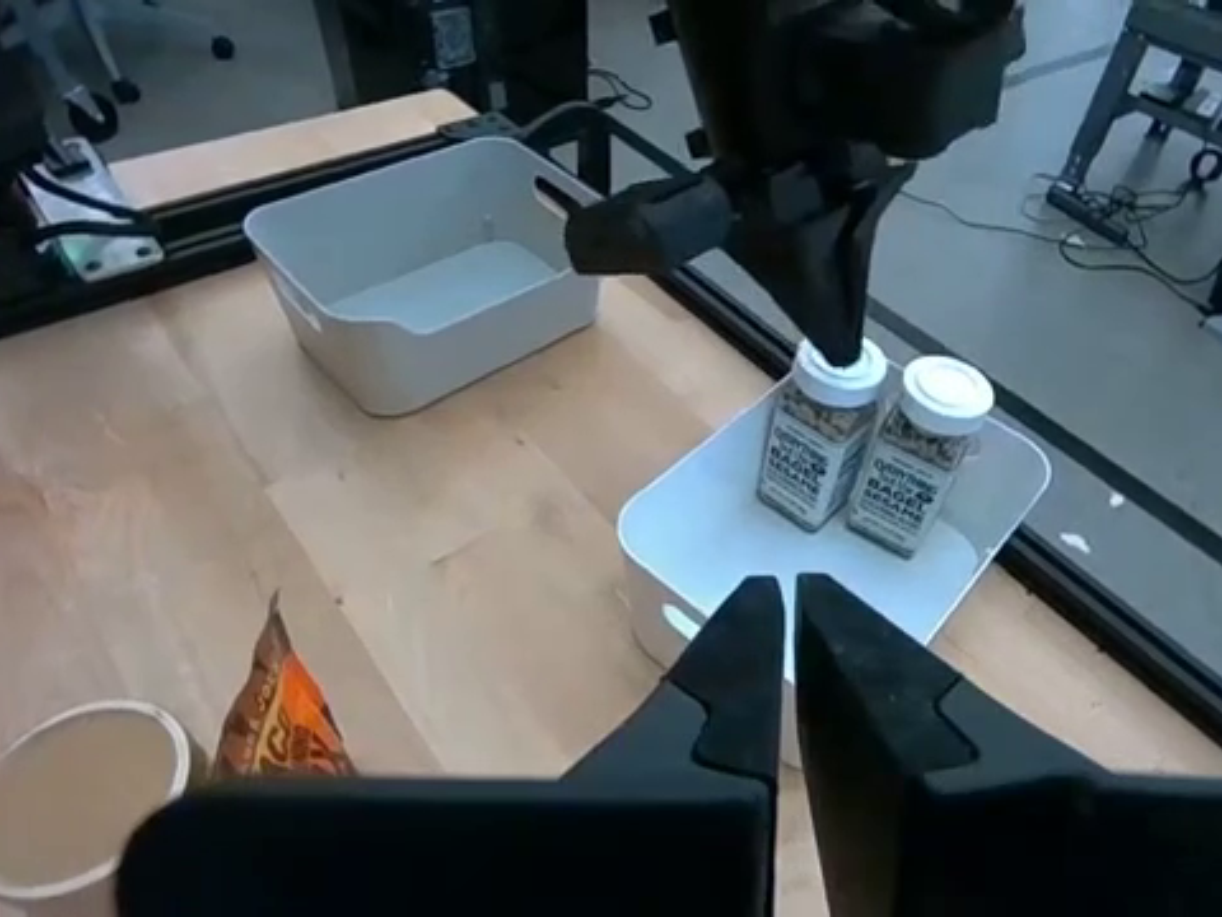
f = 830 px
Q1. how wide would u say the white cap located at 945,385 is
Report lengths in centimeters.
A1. About 4.4 cm

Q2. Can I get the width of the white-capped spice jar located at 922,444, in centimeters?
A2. About 4.3 cm

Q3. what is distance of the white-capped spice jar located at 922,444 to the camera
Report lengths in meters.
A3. About 0.405 m

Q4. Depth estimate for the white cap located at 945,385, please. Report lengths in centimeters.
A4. About 39.6 cm

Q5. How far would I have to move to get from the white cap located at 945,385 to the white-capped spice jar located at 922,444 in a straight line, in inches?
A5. About 1.2 in

